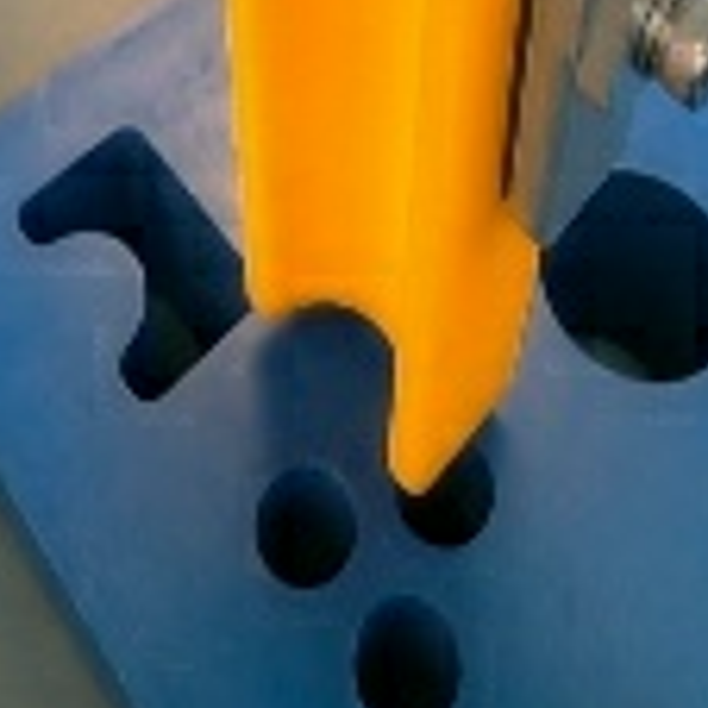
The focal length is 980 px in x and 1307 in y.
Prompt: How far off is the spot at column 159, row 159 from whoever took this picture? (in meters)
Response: 0.221

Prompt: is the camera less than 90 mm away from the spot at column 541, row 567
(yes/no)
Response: No.

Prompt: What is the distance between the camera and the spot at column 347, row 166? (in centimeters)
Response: 16.2

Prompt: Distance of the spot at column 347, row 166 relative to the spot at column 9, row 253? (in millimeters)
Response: 86

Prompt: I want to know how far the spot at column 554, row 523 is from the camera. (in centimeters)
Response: 18.4

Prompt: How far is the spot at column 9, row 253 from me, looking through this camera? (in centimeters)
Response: 20.8

